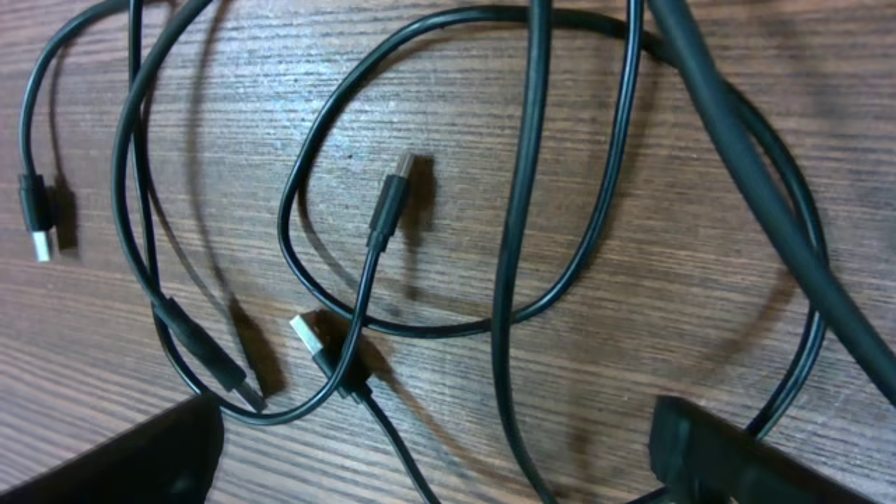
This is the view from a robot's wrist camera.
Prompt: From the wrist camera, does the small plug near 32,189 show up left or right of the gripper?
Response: Pretty sure it's left.

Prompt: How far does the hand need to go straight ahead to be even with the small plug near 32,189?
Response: Roughly 95 millimetres ahead of the tips.

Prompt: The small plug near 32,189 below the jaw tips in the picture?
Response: No.

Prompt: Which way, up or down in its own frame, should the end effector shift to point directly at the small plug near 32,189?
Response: You'd move up.

